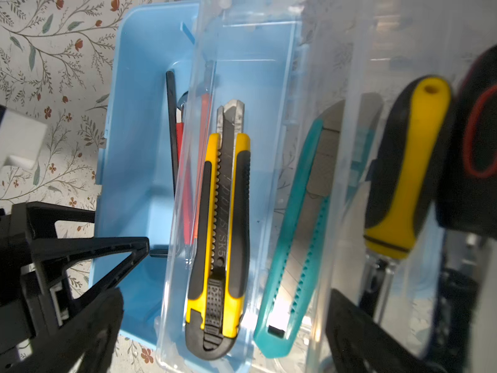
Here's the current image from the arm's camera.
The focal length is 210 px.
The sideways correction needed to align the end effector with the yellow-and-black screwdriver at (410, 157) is 2.8 inches to the right.
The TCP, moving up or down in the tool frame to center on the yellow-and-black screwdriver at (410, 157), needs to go 2.4 inches up.
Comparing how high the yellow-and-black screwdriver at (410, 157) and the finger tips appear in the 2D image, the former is higher.
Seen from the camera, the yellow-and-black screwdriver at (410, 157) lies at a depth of 3.1 inches.
